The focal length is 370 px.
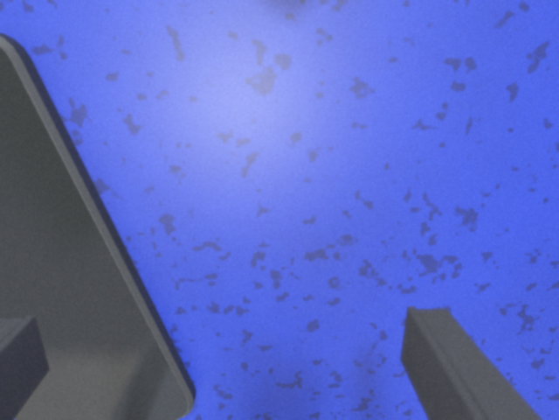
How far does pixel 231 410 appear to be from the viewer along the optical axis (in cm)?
16.0

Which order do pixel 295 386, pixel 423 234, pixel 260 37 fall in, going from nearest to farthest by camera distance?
1. pixel 260 37
2. pixel 423 234
3. pixel 295 386

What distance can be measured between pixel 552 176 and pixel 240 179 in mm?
105

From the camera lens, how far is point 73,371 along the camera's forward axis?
14.1 cm

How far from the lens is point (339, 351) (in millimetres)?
150

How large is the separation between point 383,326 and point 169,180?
0.098 m

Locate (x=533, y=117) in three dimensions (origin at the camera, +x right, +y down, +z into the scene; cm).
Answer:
(8.1, -2.9, 11.9)

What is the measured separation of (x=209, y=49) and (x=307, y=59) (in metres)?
0.029

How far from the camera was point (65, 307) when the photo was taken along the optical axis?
5.19 inches

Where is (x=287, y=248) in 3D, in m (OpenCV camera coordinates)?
(0.003, 0.014, 0.134)

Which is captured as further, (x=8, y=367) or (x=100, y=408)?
(x=100, y=408)

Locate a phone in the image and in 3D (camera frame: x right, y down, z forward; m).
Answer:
(74,271), at (-0.070, 0.021, 0.127)

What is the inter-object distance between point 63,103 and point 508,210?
0.497 feet

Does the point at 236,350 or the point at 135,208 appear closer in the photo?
the point at 135,208

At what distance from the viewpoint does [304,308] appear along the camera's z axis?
14.3 cm

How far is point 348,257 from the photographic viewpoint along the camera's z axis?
136mm

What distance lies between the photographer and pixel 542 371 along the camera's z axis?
155mm

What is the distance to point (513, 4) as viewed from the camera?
0.108 meters
